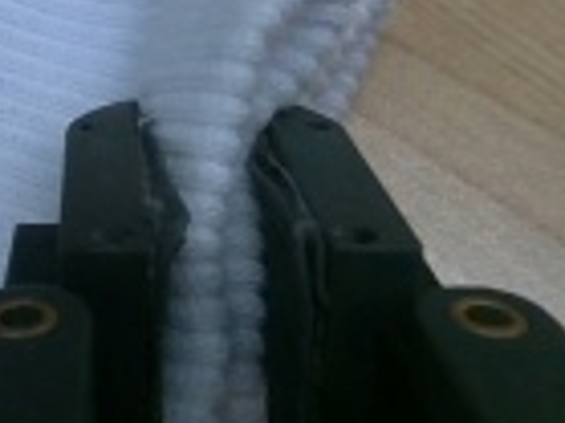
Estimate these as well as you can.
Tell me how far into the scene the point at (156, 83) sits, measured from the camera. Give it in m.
The depth is 0.097 metres.
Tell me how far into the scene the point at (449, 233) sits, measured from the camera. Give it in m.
The depth is 0.120 metres.
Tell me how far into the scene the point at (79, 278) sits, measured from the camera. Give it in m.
The depth is 0.072 metres.
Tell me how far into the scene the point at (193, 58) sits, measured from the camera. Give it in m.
The depth is 0.095 metres.
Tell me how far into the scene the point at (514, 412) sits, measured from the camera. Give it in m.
The depth is 0.064 metres.
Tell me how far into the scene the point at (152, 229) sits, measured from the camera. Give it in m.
The depth is 0.077 metres.
